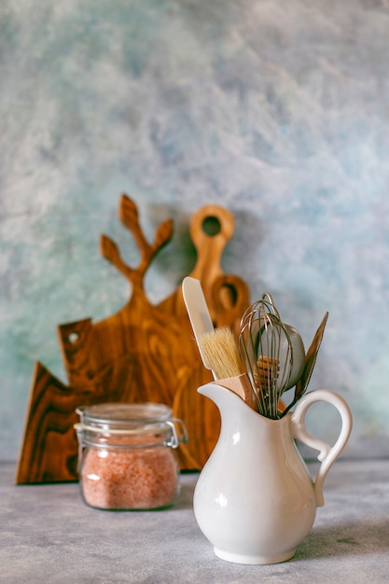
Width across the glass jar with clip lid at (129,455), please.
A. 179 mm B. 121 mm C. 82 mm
B
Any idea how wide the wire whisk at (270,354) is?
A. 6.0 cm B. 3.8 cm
A
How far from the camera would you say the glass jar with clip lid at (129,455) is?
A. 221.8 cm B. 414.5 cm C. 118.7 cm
C
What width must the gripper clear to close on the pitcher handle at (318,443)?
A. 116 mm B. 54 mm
B
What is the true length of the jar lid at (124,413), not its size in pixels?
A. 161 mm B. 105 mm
B
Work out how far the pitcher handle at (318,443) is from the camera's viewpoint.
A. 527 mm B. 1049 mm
B
